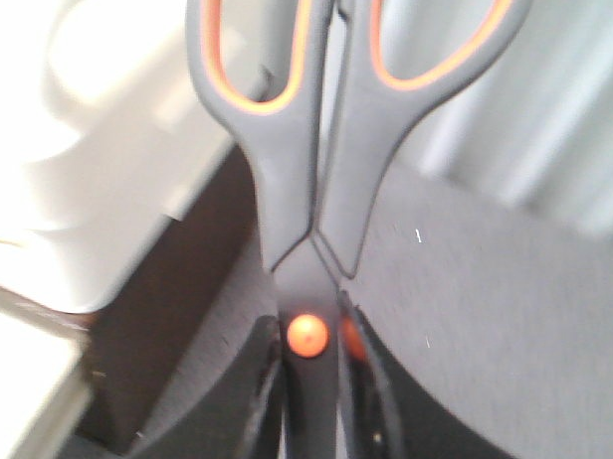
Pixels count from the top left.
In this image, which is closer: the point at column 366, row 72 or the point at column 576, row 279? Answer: The point at column 366, row 72
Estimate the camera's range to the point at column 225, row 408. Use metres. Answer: 0.075 m
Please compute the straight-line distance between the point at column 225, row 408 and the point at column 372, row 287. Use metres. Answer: 0.484 m
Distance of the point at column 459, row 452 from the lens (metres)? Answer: 0.063 m
